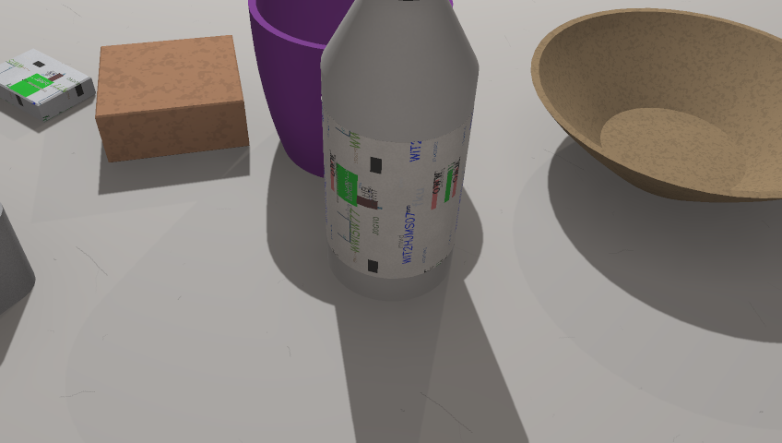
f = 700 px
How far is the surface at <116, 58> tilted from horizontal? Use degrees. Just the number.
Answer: 0
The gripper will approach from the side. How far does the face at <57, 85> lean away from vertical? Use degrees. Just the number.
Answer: 90
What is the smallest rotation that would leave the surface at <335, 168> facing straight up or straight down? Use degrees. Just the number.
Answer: 90
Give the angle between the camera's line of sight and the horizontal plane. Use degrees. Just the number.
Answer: 44
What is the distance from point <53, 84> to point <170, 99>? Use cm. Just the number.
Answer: 8.5
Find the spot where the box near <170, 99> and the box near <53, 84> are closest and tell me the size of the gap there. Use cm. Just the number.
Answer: 0.9
